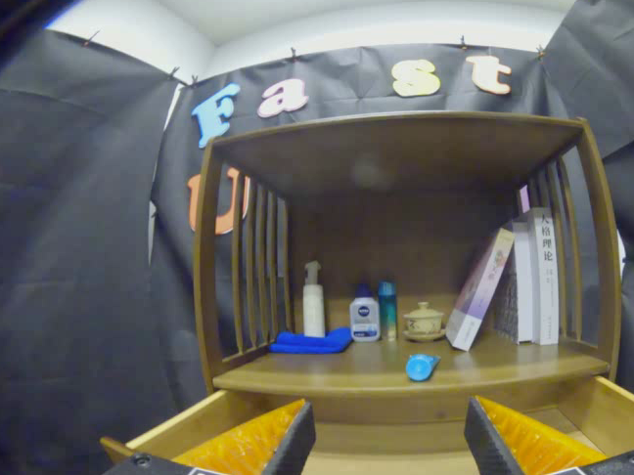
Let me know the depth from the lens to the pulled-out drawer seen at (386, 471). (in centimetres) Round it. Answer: It's about 30 cm away.
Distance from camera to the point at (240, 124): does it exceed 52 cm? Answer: Yes.
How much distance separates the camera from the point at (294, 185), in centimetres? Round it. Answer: I'd say 65 cm.
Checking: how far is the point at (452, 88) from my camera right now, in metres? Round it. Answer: I'd say 1.02 m.
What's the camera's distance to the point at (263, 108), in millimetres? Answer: Depth: 1206 mm.
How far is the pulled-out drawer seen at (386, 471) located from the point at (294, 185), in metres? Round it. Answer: Around 0.61 m, point to point.
